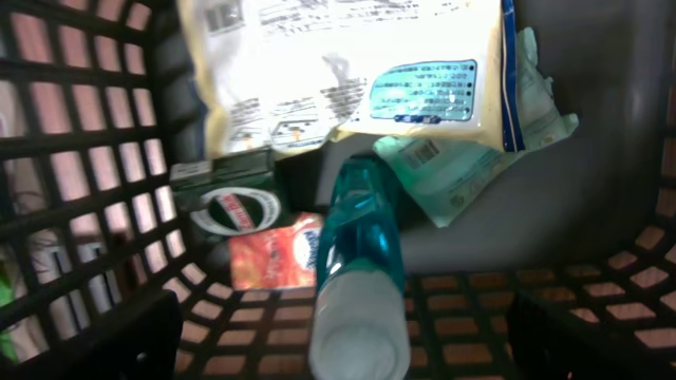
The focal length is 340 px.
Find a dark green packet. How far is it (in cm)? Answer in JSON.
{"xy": [226, 189], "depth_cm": 20.6}
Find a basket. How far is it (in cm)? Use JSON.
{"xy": [104, 253], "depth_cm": 19.5}
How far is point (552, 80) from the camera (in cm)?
24.3
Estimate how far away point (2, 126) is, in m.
0.151
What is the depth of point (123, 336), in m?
0.070
